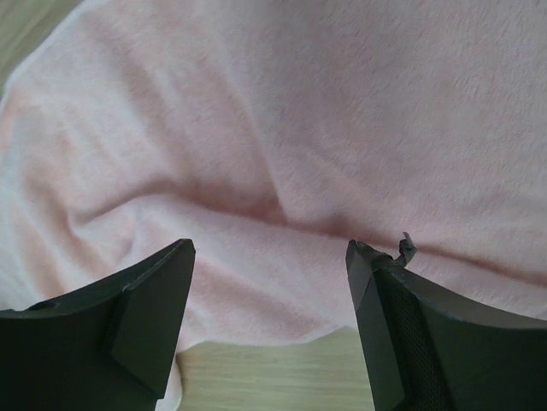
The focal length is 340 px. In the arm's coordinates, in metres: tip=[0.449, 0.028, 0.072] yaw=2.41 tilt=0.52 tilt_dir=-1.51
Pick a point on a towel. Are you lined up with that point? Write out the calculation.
Towel: pixel (270, 132)
Going straight down, the gripper lands at: (307, 190)
Gap right in the picture ≈ -0.023 m
Gap up in the picture ≈ 0.033 m
Picture right, in the arm's axes = (cos(yaw), sin(yaw)) = (cos(2.41), sin(2.41)) = (-0.744, 0.668)
Picture up, in the arm's axes = (-sin(yaw), cos(yaw)) = (-0.668, -0.744)
Move = gap right × picture right + gap up × picture up = -0.023 × (-0.744, 0.668) + 0.033 × (-0.668, -0.744) = (-0.005, -0.040) m
Goal = tip + move = (0.449, 0.028) + (-0.005, -0.040) = (0.444, -0.012) m
Length of the move = √((-0.005)² + (-0.040)²) = 0.040 m
Lined up (within 0.02 m)? 0.040 ≥ 0.02, so no
